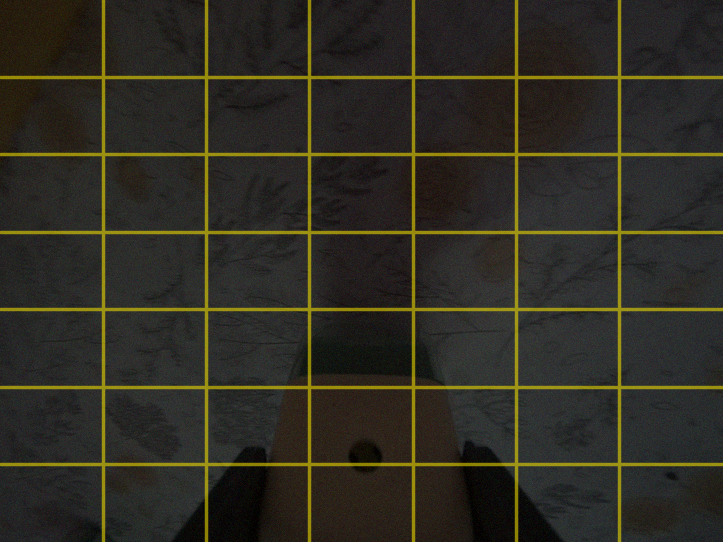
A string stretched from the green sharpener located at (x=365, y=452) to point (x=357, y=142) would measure 0.105 m.
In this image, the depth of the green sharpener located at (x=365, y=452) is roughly 0.101 m.
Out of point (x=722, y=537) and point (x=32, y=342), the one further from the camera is point (x=32, y=342).
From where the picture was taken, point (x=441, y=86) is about 0.124 m away.
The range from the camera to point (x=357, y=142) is 0.138 m.
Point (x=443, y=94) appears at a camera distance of 0.125 m.
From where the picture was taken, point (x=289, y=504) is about 0.090 m away.
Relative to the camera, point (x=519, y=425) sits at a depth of 0.176 m.
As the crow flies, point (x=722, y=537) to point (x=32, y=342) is 0.433 m.
